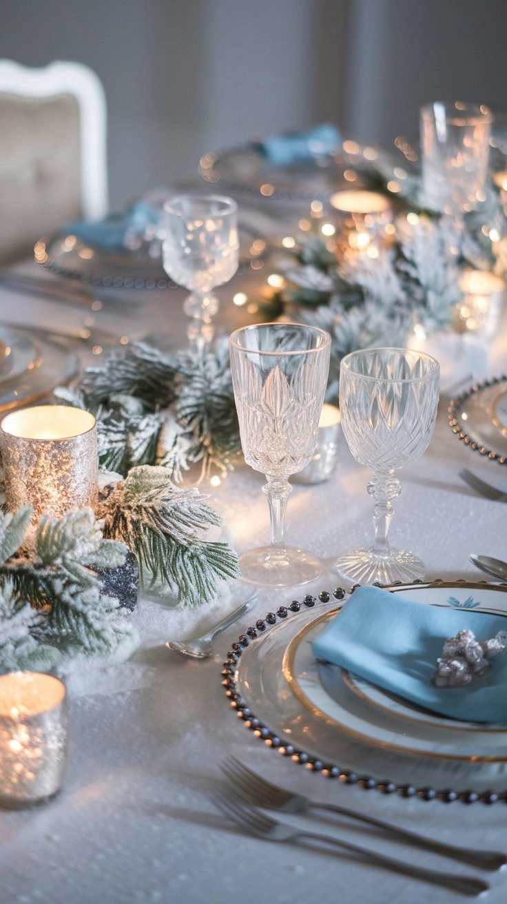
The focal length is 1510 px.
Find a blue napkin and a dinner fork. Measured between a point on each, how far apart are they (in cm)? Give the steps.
Blue napkin: pixel (116, 228), depth: about 192.0 cm
Dinner fork: pixel (366, 855), depth: about 94.0 cm
Offset in the image plane: about 58.8 cm
Depth offset = 192.0 - 94.0 = 98.0 cm
Straight-line distance = sqrt(offset in the image plane^2 + depth offset^2) = sqrt(58.8^2 + 98.0^2) = 114.3 cm
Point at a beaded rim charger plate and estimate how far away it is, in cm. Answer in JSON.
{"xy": [115, 263], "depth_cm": 186.8}
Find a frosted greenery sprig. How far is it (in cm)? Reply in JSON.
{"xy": [162, 409], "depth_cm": 137.9}
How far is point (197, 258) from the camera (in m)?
1.53
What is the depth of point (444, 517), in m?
1.31
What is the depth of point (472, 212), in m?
1.87
